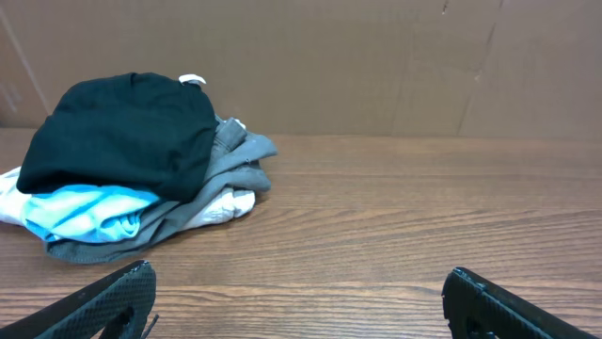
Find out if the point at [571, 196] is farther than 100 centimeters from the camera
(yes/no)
No
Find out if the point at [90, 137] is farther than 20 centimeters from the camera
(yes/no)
Yes
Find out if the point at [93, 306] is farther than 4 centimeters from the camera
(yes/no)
Yes
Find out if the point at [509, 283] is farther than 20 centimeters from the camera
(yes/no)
Yes
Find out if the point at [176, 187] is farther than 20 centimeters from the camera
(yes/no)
Yes
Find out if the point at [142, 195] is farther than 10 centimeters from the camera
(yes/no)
Yes
